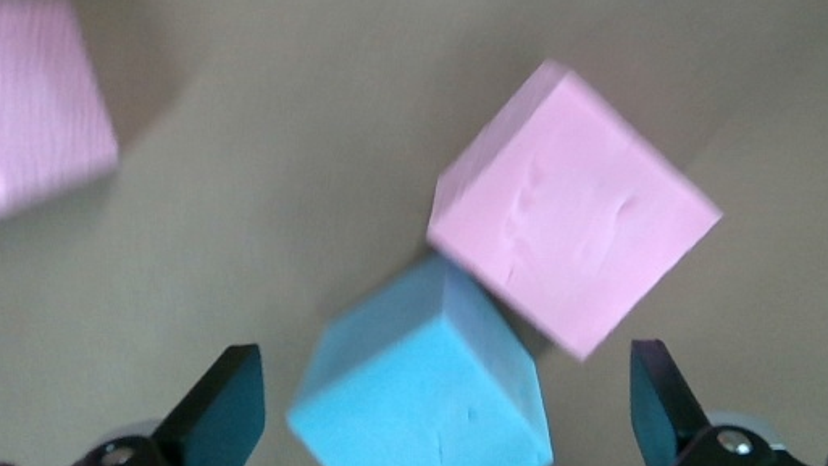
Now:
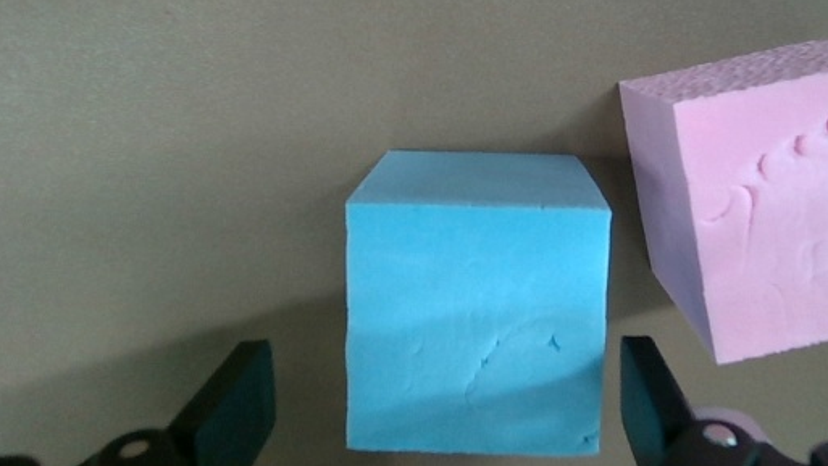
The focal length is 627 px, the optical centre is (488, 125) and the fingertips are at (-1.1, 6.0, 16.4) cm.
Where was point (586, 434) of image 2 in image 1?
[537, 454]
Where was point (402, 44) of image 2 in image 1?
[282, 247]
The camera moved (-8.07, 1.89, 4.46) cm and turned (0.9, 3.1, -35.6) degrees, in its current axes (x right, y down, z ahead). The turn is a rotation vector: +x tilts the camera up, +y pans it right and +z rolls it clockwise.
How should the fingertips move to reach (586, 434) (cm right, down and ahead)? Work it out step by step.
Match in image 1: (537, 454)
Lens distortion: small
With the camera's turn undone = (537, 454) rotated by (-0.9, -3.1, 35.6) degrees = (299, 424)
Parallax in x = 299 - 586 = -287 px
Pixels from centre = 299 - 488 = -189 px
Depth = (focal length × move right - pixels from centre × move ahead) / parallax = (627 × (-8.07) - (-189) × 4.46) / (-287) = (-5059.89 - (-842.94)) / (-287) = -4216.95 / (-287) = 14.7 cm
Right of the camera = (x - centre x) × depth / focal length = (586 - 488) × 14.7 / 627 = 2.3 cm
Down from the camera = (y - centre y) × depth / focal length = (434 - 125) × 14.7 / 627 = 7.2 cm
From the fingertips = (right, down, depth) - fingertips = (2.3, 7.2, 14.7) - (-1.1, 6.0, 16.4) = (3.4, 1.2, -1.7) cm
Would closing now pinch that exact spot? maybe
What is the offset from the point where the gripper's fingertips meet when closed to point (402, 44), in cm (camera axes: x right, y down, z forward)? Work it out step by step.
Match in image 1: (282, 247)
Lens distortion: small
With the camera's turn undone = (282, 247) rotated by (-0.9, -3.1, 35.6) degrees = (209, 103)
Parallax in x = 209 - 402 = -193 px
Pixels from centre = 209 - 488 = -279 px
Depth = (focal length × move right - pixels from centre × move ahead) / parallax = (627 × (-8.07) - (-279) × 4.46) / (-193) = (-5059.89 - (-1244.34)) / (-193) = -3815.55 / (-193) = 19.8 cm
Right of the camera = (x - centre x) × depth / focal length = (402 - 488) × 19.8 / 627 = -2.7 cm
Down from the camera = (y - centre y) × depth / focal length = (44 - 125) × 19.8 / 627 = -2.6 cm
From the fingertips = (right, down, depth) - fingertips = (-2.7, -2.6, 19.8) - (-1.1, 6.0, 16.4) = (-1.6, -8.6, 3.4) cm
Would closing now pinch that exact spot? no
